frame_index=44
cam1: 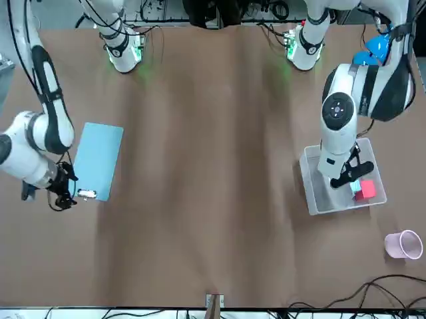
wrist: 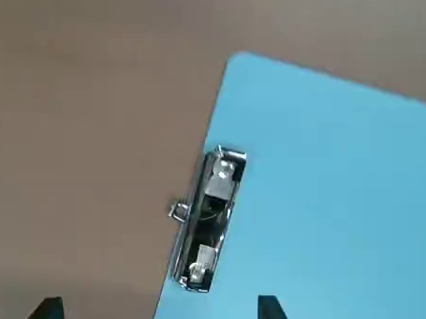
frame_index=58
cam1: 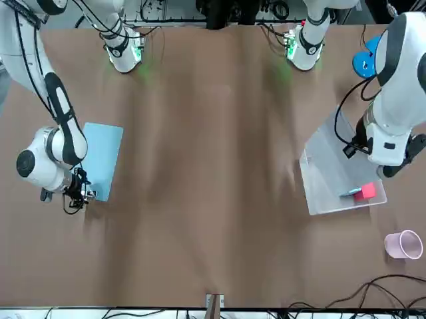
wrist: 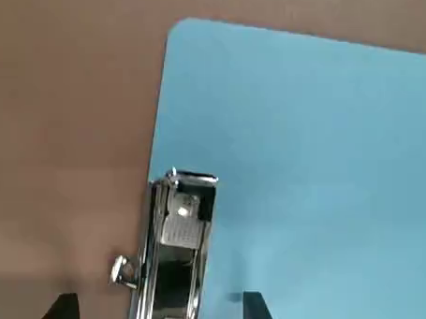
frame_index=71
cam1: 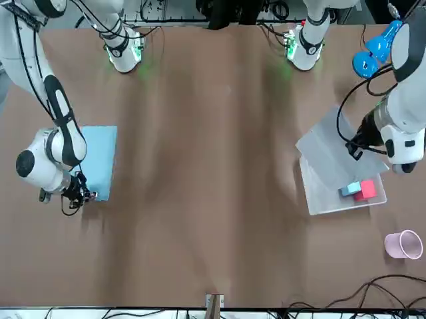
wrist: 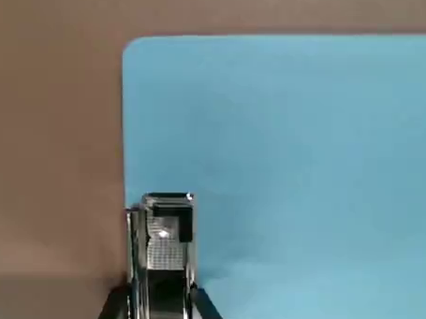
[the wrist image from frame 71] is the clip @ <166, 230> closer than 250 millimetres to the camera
yes
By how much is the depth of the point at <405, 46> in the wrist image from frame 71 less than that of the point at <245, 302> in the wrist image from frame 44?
98 millimetres
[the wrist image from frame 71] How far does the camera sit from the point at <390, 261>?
approximately 159 millimetres
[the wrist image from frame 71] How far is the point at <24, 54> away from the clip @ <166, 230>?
approximately 89 millimetres
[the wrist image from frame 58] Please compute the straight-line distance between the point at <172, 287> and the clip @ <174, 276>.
approximately 5 millimetres
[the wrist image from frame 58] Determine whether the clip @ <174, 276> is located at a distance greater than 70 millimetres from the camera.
yes
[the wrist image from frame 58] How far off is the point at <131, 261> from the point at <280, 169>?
approximately 76 millimetres
